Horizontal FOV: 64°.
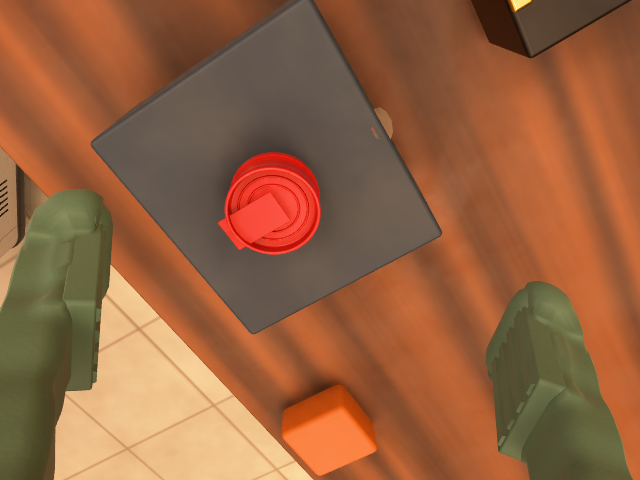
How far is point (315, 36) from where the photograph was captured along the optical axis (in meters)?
0.182

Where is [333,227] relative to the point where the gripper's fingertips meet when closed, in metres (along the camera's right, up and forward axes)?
(0.007, 0.017, 0.082)

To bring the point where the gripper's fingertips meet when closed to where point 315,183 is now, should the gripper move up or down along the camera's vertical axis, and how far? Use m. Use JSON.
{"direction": "up", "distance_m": 0.034}

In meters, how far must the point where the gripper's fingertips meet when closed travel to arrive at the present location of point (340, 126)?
0.083

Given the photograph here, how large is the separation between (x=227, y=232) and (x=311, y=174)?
0.039 metres

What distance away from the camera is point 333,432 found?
331mm

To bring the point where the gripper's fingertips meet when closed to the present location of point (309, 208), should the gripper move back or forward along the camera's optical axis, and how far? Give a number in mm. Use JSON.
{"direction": "forward", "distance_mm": 60}

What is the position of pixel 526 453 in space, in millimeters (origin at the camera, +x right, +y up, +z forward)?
(43, -44, 108)

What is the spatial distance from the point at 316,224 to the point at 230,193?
0.034 m

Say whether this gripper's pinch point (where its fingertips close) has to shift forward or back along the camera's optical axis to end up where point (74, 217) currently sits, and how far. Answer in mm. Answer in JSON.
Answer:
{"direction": "back", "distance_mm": 25}

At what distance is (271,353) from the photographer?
1.094 feet

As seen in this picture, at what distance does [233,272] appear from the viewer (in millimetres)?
226

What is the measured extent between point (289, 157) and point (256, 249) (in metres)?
0.037

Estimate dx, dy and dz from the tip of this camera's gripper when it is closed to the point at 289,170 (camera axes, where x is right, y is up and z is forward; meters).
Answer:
(-0.009, 0.036, 0.049)

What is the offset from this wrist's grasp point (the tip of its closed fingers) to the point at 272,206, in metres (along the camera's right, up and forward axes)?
(-0.016, 0.024, 0.057)

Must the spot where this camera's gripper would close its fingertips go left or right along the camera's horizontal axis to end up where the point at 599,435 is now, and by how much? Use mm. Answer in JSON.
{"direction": "right", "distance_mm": 53}

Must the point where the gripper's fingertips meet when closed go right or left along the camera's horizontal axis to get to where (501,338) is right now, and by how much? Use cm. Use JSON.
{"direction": "right", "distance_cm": 4.9}

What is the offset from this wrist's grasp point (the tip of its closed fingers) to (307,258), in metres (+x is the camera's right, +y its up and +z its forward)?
(-0.004, 0.003, 0.088)

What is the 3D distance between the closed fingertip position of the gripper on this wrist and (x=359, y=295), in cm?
18.2

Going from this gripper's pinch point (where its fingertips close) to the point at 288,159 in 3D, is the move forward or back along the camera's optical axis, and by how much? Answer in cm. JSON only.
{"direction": "forward", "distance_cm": 6.1}
